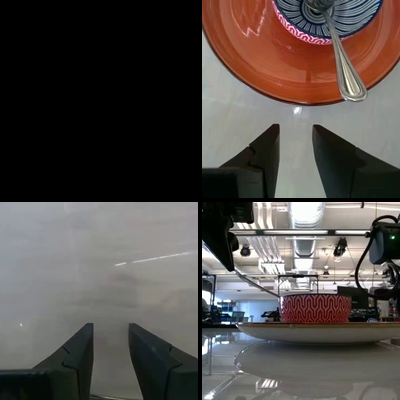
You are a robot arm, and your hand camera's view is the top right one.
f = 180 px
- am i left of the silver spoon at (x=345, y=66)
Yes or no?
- yes
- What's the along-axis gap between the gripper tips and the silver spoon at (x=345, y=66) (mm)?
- 47 mm
